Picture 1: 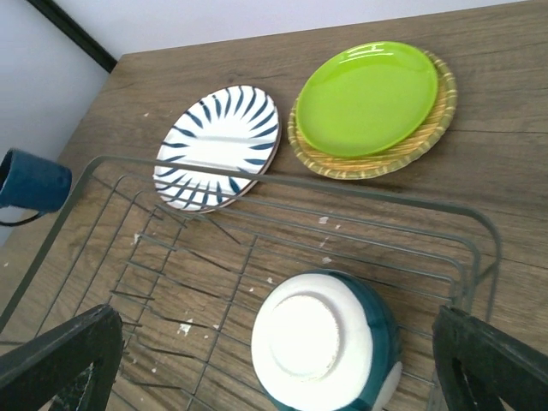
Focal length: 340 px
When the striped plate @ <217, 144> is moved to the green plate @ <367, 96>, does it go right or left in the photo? right
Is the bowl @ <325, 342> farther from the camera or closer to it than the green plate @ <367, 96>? closer
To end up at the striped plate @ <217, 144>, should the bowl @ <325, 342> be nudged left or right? left
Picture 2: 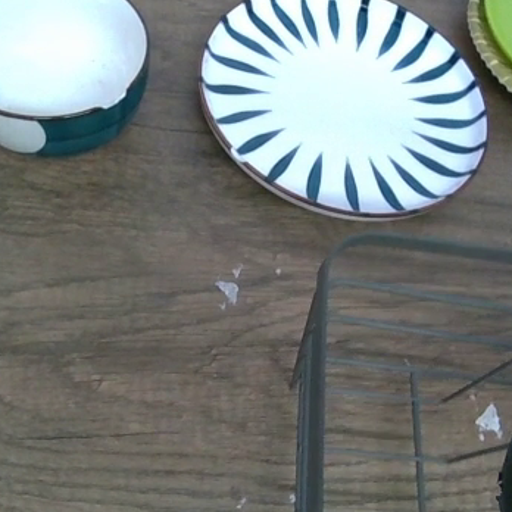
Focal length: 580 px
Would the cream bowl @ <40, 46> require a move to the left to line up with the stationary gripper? No.
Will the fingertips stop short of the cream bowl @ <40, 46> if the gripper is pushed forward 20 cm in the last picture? Yes.
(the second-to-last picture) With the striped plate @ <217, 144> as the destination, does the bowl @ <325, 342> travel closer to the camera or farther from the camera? farther
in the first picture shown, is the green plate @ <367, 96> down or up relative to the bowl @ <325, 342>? up
